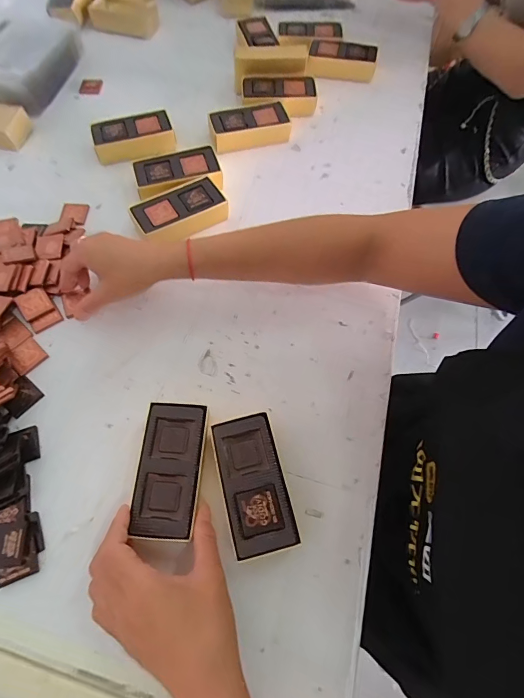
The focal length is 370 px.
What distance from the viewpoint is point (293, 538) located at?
300mm

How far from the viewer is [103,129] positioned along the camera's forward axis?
1.710 feet

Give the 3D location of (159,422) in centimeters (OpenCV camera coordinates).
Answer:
(-9.5, 6.8, 33.6)

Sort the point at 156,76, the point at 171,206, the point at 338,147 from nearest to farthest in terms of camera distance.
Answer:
the point at 171,206, the point at 338,147, the point at 156,76

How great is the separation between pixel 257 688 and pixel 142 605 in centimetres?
11.4

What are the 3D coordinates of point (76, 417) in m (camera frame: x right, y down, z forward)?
(-0.188, 0.069, 0.366)

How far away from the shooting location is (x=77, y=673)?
0.923ft

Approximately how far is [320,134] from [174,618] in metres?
0.63

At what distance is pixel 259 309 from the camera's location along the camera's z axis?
0.43 m

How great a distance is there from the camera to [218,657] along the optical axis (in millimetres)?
246

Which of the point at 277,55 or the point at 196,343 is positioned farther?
the point at 277,55

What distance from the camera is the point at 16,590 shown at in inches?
11.84

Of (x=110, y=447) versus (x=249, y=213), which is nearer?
(x=110, y=447)

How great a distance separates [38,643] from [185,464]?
0.575 ft

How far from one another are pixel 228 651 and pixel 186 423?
0.17 meters

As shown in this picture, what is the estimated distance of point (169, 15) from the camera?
70.5 centimetres

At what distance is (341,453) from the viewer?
1.189ft

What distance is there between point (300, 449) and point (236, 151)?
0.44 metres

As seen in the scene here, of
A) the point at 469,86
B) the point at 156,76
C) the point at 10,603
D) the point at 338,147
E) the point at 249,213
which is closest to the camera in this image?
the point at 10,603

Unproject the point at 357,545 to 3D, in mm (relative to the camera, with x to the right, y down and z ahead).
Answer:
(83, 172, 328)

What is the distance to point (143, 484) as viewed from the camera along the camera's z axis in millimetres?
315

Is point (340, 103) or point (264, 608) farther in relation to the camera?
point (340, 103)

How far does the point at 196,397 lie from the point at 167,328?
8.9 cm
